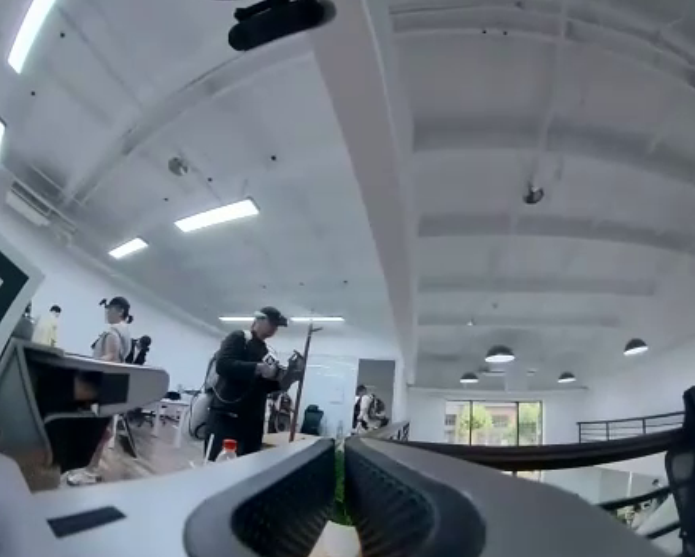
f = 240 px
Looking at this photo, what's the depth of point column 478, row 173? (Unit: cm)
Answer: 250.3
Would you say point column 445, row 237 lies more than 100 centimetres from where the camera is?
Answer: yep
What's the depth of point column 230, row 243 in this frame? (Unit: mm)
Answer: 4027
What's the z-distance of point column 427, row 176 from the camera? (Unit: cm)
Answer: 268.1
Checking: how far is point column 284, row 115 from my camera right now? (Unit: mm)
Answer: 2159
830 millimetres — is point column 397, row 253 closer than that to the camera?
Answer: nope
